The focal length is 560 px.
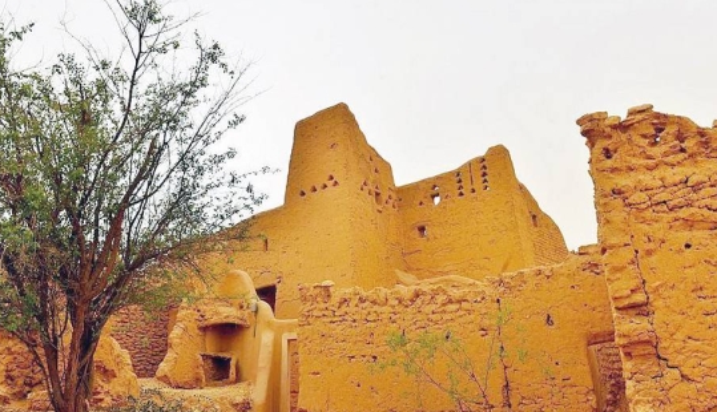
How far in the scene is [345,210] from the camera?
1656 cm

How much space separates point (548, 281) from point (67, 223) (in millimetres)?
6576

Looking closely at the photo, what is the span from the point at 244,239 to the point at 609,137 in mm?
5642

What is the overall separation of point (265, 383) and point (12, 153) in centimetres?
643

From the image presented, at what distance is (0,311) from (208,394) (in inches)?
214

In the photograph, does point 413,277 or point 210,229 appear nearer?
point 210,229

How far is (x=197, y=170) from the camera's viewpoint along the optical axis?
8.86 metres

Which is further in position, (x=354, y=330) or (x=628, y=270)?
(x=354, y=330)

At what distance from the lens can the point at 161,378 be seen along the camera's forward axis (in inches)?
511

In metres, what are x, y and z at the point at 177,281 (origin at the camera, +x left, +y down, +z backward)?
(2.88, 1.20, -9.00)

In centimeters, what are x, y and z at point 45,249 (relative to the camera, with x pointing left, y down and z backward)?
(390, 54, -709)

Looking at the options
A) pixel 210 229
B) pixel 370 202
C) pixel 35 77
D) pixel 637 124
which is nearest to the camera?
pixel 637 124

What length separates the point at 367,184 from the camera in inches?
699

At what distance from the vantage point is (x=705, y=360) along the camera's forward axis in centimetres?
480

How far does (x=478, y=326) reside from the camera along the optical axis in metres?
7.96

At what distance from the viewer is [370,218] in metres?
17.2

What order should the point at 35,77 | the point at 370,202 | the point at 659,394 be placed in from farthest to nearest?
the point at 370,202 > the point at 35,77 > the point at 659,394

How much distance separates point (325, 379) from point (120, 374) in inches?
151

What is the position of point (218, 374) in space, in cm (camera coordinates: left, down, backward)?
(366, 442, -1476)

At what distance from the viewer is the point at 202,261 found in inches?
386

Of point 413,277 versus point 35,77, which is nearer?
point 35,77

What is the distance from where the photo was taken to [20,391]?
867 centimetres

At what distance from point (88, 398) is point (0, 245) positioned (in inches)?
115
